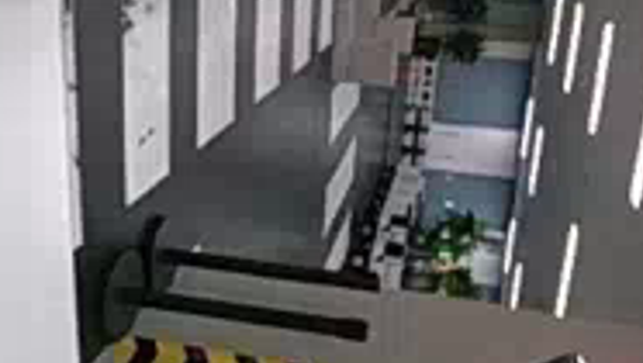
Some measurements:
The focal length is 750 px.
Prompt: Who's closer to the camera, the spot at pixel (288, 257) or the spot at pixel (561, 101)?
Response: the spot at pixel (288, 257)

Prompt: Please give distance of the spot at pixel (288, 257) from the spot at pixel (323, 292). Use feet.
Response: 8.2 feet

Prompt: For this image, is the camera closer to the spot at pixel (579, 226) or not, when compared with the spot at pixel (323, 292)?
Response: nope

Prompt: Determine the distance from the spot at pixel (585, 122) to the spot at pixel (160, 264). Use feet.
Response: 23.3 feet

Prompt: how far the spot at pixel (579, 226) from the spot at pixel (561, 101)
Use feet.
Response: 9.1 feet

Prompt: Less than 30 feet from the camera: is that where the spot at pixel (634, 181) is?
Response: yep

